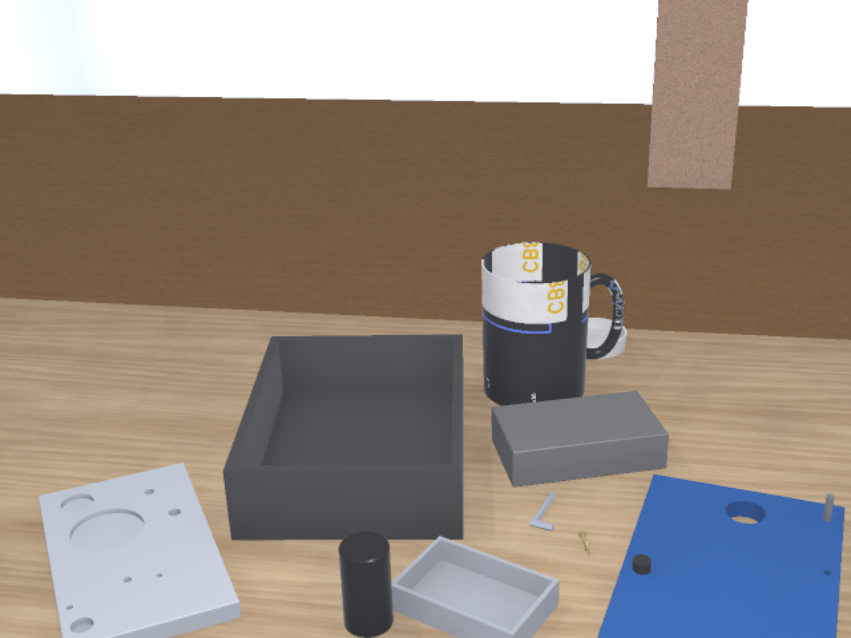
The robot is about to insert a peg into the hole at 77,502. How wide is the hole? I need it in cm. 2.4
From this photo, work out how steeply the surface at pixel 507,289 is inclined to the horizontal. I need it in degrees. 90
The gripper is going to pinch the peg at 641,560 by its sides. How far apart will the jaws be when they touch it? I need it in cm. 1.2
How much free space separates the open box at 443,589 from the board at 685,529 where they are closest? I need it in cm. 3.4
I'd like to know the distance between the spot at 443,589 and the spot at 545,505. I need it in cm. 11.9
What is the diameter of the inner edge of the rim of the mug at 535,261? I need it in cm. 8.9
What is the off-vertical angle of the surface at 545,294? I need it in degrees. 0
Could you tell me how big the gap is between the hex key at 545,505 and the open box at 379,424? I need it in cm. 4.8
